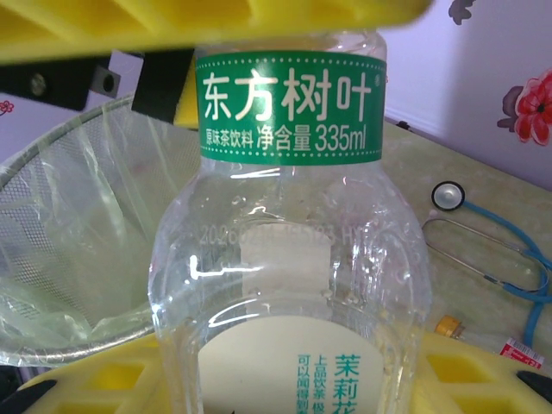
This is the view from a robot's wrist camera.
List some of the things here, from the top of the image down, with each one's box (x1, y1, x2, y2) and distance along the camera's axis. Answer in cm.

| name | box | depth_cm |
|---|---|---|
| metal mesh trash bin | [0, 98, 199, 367] | 34.8 |
| blue stethoscope | [423, 181, 552, 347] | 50.7 |

